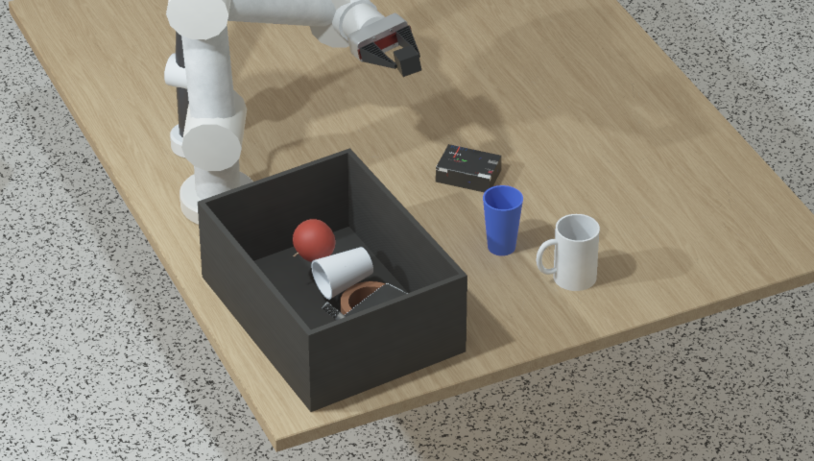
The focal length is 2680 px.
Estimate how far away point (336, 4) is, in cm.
475.6
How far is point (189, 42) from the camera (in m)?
4.59
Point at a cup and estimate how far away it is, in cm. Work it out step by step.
Location: (502, 218)
Opposite edges: (502, 185), (502, 254)
Size in the image = 254 - 185 = 69 px
Physical size ≈ 12.3 cm
Depth = focal length · physical size / size in the image = 2680 · 12.3 / 69 = 477.7 cm
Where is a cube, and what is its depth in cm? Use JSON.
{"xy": [407, 60], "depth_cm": 462.1}
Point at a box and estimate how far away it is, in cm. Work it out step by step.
Location: (468, 168)
Opposite edges: (439, 162), (498, 175)
Size in the image = √((498 - 439)² + (175 - 162)²) = 60 px
Physical size ≈ 11.1 cm
Depth = focal length · physical size / size in the image = 2680 · 11.1 / 60 = 495.8 cm
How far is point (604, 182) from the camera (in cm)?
491.2
